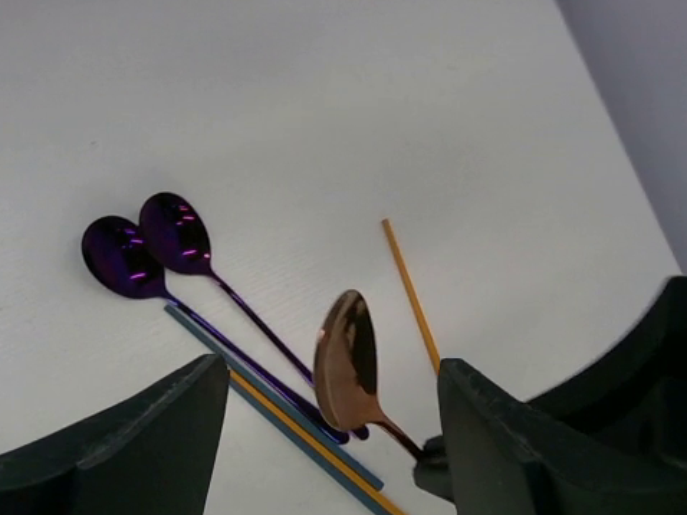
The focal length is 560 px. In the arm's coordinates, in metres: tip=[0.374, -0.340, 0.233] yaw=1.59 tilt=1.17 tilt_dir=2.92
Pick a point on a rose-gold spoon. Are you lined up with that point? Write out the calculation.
Rose-gold spoon: at (345, 351)
Where the gripper would land if lowered vertically: (312, 372)
Gap right in the image ≈ 0.011 m
Gap up in the image ≈ 0.007 m
Image right, in the arm's axes = (cos(yaw), sin(yaw)) = (cos(1.59), sin(1.59)) = (-0.019, 1.000)
Image up, in the arm's axes = (-sin(yaw), cos(yaw)) = (-1.000, -0.019)
Move = gap right * image right + gap up * image up = 0.011 * (-0.019, 1.000) + 0.007 * (-1.000, -0.019) = (-0.007, 0.011) m
Target = tip + move = (0.374, -0.340) + (-0.007, 0.011) = (0.367, -0.329) m
Length of the move = sqrt((-0.007)^2 + 0.011^2) = 0.013 m
Lined up (within 0.02 m)? 0.013 < 0.02, so yes
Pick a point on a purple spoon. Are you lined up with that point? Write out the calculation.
Purple spoon: at (118, 259)
Where the gripper would land if lowered vertically: (312, 372)
Gap right in the image ≈ -0.039 m
Gap up in the image ≈ 0.075 m
Image right, in the arm's axes = (cos(yaw), sin(yaw)) = (cos(1.59), sin(1.59)) = (-0.019, 1.000)
Image up, in the arm's axes = (-sin(yaw), cos(yaw)) = (-1.000, -0.019)
Move = gap right * image right + gap up * image up = -0.039 * (-0.019, 1.000) + 0.075 * (-1.000, -0.019) = (-0.074, -0.040) m
Target = tip + move = (0.374, -0.340) + (-0.074, -0.040) = (0.300, -0.380) m
Length of the move = sqrt((-0.074)^2 + (-0.040)^2) = 0.084 m
Lined up (within 0.02 m)? 0.084 >= 0.02, so no
